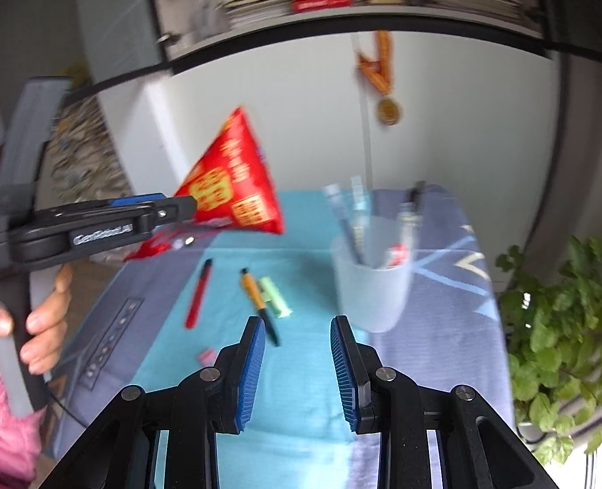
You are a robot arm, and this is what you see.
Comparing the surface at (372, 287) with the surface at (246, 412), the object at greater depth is the surface at (372, 287).
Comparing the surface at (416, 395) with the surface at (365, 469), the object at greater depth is the surface at (365, 469).
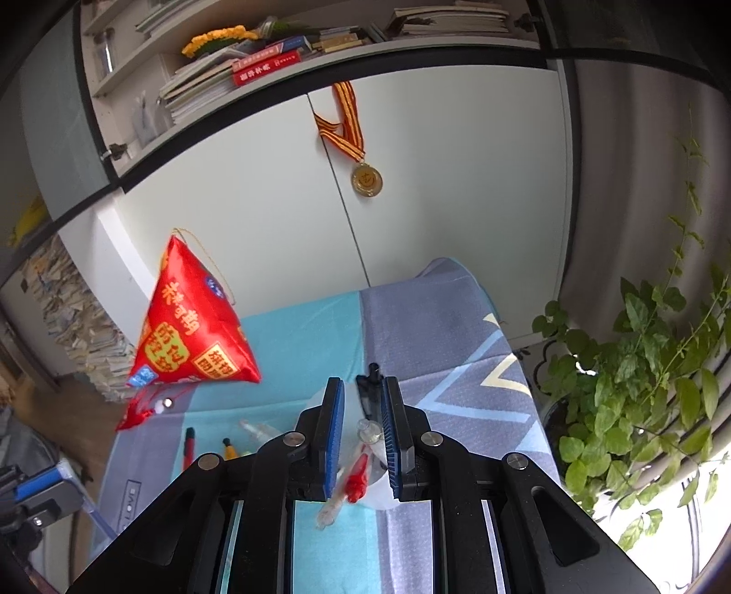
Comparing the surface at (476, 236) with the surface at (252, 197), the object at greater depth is the surface at (476, 236).
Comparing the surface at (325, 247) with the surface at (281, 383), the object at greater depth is the surface at (325, 247).
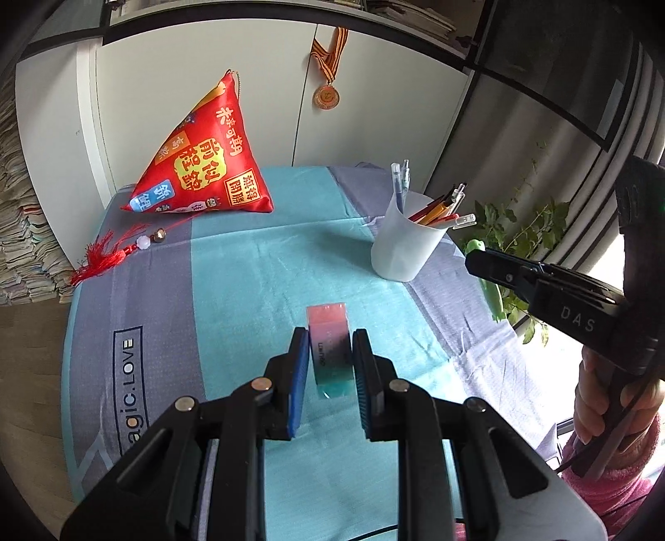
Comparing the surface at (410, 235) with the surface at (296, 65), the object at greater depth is the surface at (296, 65).
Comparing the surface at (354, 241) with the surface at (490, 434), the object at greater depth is the surface at (354, 241).
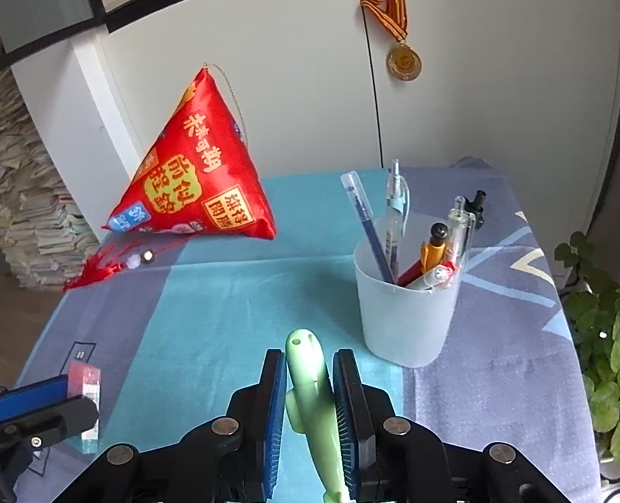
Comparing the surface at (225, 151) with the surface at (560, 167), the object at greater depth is the surface at (560, 167).
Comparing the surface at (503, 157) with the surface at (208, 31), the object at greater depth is the surface at (503, 157).
